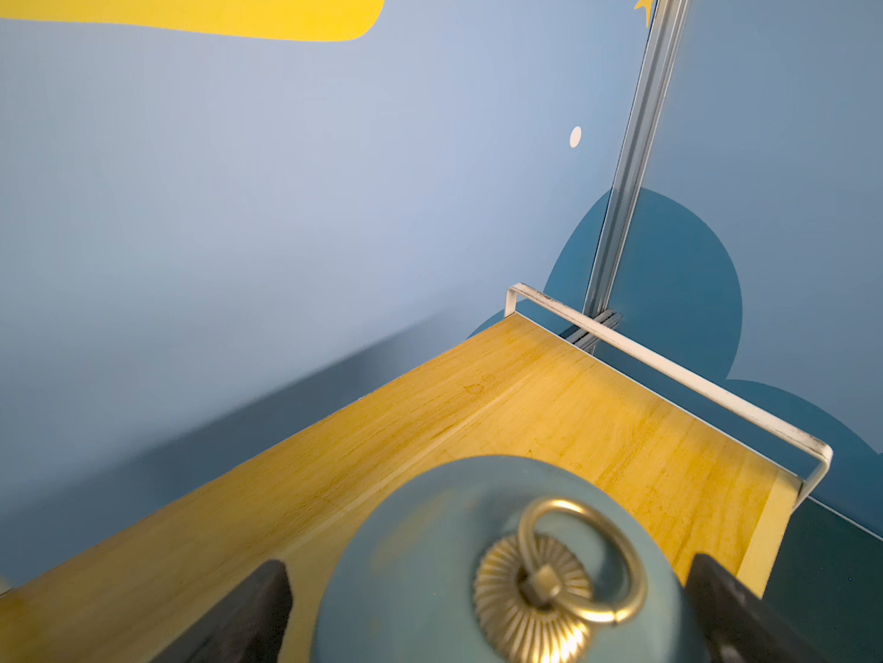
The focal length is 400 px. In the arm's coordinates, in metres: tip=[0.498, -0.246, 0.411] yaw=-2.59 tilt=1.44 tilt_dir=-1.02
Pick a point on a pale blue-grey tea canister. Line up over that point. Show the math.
Pale blue-grey tea canister: at (417, 566)
Spot straight below the gripper: (487, 563)
Error right in the picture ≈ -0.016 m
Error up in the picture ≈ -0.008 m
Picture right, in the arm's axes = (cos(yaw), sin(yaw)) = (cos(-2.59), sin(-2.59)) = (-0.852, -0.524)
Picture up, in the arm's axes = (-sin(yaw), cos(yaw)) = (0.524, -0.852)
Move = error right * picture right + error up * picture up = -0.016 * (-0.852, -0.524) + (-0.008) * (0.524, -0.852) = (0.009, 0.015) m
Target = tip + move = (0.498, -0.246) + (0.009, 0.015) = (0.507, -0.231) m
Distance to move = sqrt(0.009^2 + 0.015^2) = 0.017 m
Lined up before the move (within 0.02 m)? 0.017 < 0.02, so yes
